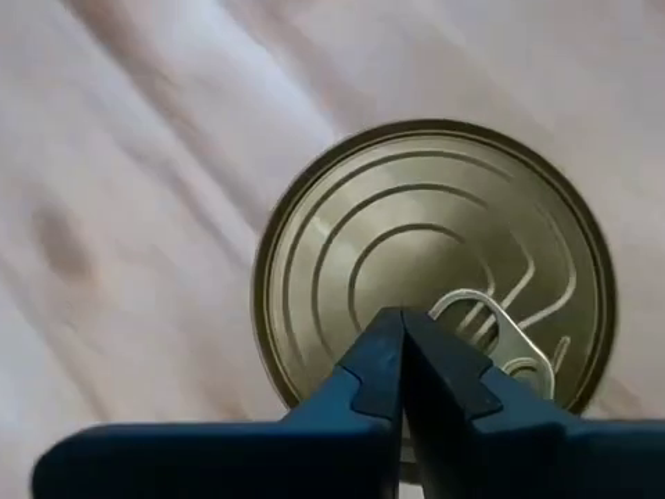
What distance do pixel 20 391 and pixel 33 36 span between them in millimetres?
123

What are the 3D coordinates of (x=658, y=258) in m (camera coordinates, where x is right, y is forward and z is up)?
(0.087, 0.113, -0.002)

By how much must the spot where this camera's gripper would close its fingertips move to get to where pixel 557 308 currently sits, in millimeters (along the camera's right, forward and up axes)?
(44, 11, 2)

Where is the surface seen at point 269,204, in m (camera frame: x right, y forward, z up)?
(-0.019, 0.139, 0.014)

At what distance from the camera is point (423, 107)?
0.416 ft

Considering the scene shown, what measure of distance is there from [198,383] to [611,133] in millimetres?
142

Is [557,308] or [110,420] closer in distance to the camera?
[557,308]

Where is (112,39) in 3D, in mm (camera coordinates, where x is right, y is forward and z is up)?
(-71, 150, 68)

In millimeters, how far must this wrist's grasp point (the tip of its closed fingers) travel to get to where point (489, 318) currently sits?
31

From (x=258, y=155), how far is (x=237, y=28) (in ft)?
0.130

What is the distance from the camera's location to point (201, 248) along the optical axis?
0.476 feet

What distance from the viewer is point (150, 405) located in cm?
15.2

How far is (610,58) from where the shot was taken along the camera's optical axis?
4.49 inches

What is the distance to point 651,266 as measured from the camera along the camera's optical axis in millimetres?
114

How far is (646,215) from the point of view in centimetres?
11.3

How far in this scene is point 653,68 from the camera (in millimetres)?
112

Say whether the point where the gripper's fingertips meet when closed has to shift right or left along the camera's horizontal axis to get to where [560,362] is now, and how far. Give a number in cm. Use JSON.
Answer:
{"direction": "right", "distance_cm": 4.5}

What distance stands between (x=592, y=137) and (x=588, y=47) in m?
0.024

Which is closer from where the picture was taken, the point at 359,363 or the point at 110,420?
the point at 359,363

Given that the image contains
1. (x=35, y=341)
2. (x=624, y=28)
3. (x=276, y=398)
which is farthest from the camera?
(x=35, y=341)

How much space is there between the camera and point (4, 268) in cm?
16.4

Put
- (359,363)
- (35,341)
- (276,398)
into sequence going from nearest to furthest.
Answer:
(359,363)
(276,398)
(35,341)

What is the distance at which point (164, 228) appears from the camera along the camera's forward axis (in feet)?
0.486

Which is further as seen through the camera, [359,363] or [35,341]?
[35,341]

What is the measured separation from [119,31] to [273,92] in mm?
57

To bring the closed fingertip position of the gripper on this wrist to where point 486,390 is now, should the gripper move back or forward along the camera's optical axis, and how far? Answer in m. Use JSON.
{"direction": "back", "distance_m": 0.044}

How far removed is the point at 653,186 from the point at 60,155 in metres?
0.182
